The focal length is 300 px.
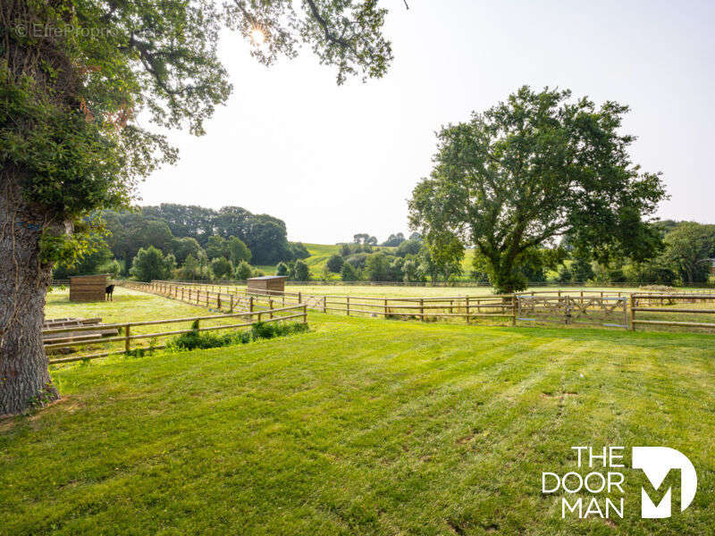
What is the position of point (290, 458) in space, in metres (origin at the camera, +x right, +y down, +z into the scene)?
(-0.72, 2.05, 3.19)

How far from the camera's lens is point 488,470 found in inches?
118

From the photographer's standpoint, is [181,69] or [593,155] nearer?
[181,69]

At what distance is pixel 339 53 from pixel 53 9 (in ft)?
15.3

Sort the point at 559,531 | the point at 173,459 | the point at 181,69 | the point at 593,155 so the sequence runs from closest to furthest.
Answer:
the point at 559,531
the point at 173,459
the point at 181,69
the point at 593,155

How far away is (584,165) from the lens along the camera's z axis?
55.1 ft

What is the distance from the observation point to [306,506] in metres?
2.57

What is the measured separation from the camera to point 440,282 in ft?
211

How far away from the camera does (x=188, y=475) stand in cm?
294

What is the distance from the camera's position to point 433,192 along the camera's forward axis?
19125 mm

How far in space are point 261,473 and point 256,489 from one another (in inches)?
7.8

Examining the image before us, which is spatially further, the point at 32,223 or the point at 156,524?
the point at 32,223

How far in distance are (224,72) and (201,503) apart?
9.56 metres

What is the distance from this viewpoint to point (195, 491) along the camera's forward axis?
107 inches

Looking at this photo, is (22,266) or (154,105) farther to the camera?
(154,105)

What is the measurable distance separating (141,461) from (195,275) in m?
66.6

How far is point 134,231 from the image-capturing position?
242 ft

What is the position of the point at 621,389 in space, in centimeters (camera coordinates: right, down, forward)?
(426, 196, 480)

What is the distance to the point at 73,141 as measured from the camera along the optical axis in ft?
13.9

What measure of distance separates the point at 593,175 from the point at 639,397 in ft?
52.7

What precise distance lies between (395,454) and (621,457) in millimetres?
2376

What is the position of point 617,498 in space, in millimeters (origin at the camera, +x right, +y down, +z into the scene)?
(2340, 2082, 2682)

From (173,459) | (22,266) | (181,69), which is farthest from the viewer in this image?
(181,69)
